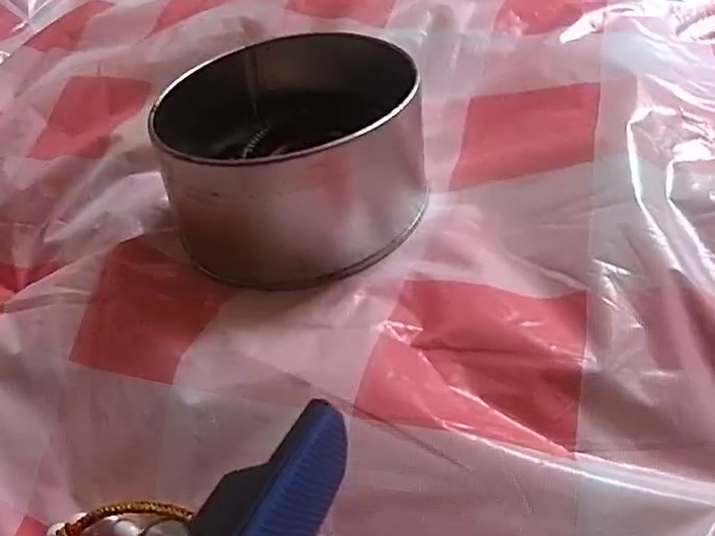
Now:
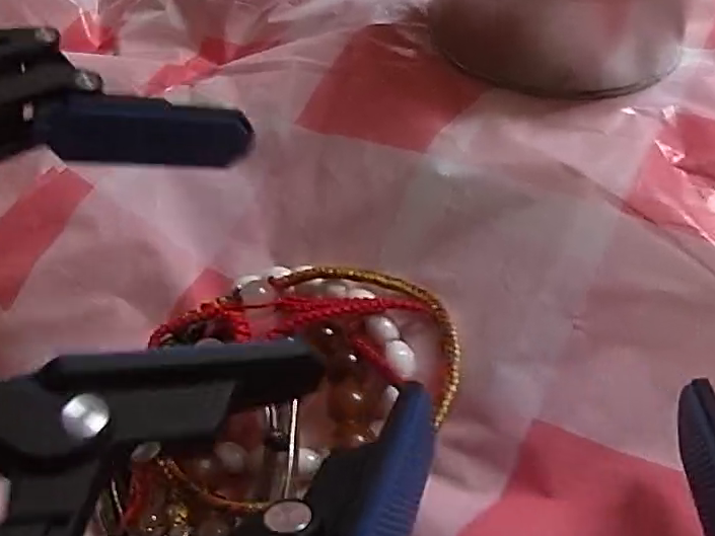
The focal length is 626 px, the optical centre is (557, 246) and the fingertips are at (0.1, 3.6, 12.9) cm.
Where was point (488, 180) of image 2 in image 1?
[227, 405]
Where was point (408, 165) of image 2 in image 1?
[159, 398]
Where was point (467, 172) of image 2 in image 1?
[208, 399]
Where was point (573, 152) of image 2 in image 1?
[303, 358]
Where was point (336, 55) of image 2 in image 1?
[94, 281]
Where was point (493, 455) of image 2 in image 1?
out of view
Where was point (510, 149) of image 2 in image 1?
[245, 366]
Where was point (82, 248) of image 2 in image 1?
out of view
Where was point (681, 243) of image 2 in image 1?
[414, 437]
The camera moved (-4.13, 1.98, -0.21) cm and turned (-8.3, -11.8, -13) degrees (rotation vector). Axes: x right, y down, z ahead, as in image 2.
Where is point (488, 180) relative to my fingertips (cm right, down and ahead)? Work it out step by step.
Match in image 1: (227, 405)
Lens distortion: too large to triangulate
Estimated depth ≈ 16.7 cm
Right of the camera = (x - centre x) * depth / focal length = (488 - 557) * 16.7 / 626 = -1.8 cm
Down from the camera = (y - centre y) * depth / focal length = (180 - 246) * 16.7 / 626 = -1.8 cm
Offset = (right, down, depth) - fingertips = (-1.8, -1.8, 16.7) - (0.1, 3.6, 12.9) = (-1.9, -5.4, 3.8) cm
Between the fingers? no
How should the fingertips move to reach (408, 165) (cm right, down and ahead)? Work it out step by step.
Match in image 1: (159, 398)
Lens distortion: too large to triangulate
Estimated depth ≈ 17.3 cm
Right of the camera = (x - centre x) * depth / focal length = (408 - 557) * 17.3 / 626 = -4.1 cm
Down from the camera = (y - centre y) * depth / focal length = (165 - 246) * 17.3 / 626 = -2.2 cm
Offset = (right, down, depth) - fingertips = (-4.1, -2.2, 17.3) - (0.1, 3.6, 12.9) = (-4.2, -5.8, 4.4) cm
Between the fingers? no
